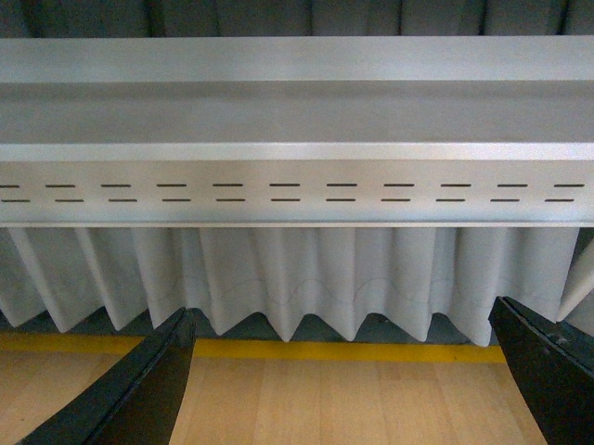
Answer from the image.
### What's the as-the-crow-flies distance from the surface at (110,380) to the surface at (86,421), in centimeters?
1.0 cm

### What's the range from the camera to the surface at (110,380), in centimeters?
7.1 cm

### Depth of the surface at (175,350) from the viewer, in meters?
0.087 m

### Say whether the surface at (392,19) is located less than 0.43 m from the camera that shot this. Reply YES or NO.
NO

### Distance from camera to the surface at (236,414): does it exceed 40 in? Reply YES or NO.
NO

